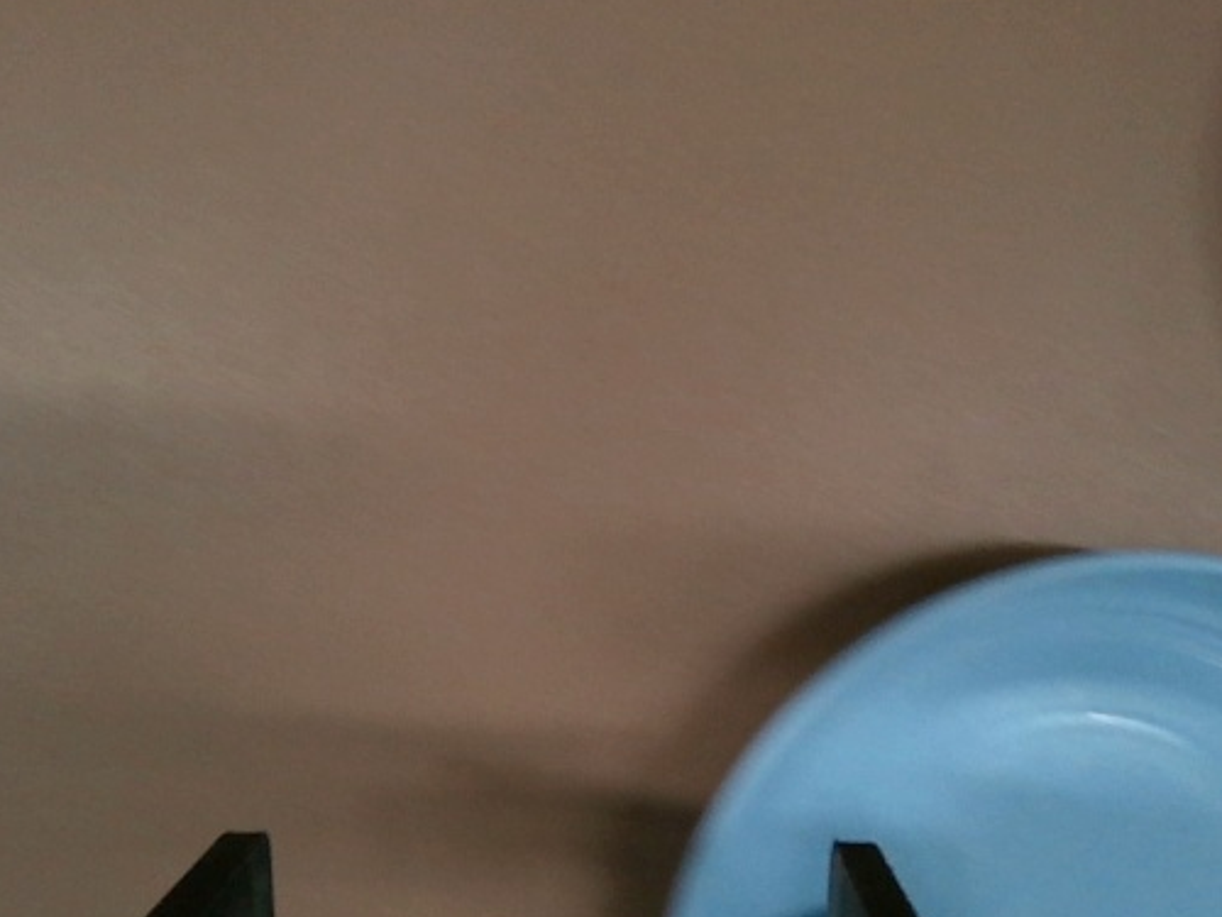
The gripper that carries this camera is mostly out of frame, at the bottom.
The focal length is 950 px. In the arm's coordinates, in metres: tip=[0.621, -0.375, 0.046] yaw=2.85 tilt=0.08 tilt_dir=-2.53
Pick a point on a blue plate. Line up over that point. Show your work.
Blue plate: pixel (1110, 761)
Going straight down, the gripper lands at: (555, 793)
Offset right in the picture ≈ 0.129 m
Offset up in the picture ≈ 0.003 m
Picture right, in the arm's axes = (cos(yaw), sin(yaw)) = (cos(2.85), sin(2.85)) = (-0.958, 0.287)
Picture up, in the arm's axes = (-sin(yaw), cos(yaw)) = (-0.287, -0.958)
Move = offset right × picture right + offset up × picture up = 0.129 × (-0.958, 0.287) + 0.003 × (-0.287, -0.958) = (-0.124, 0.034) m
Goal = tip + move = (0.621, -0.375) + (-0.124, 0.034) = (0.497, -0.341) m
Length of the move = √((-0.124)² + 0.034²) = 0.129 m
Lined up before moving (within 0.02 m)? 0.129 ≥ 0.02, so no
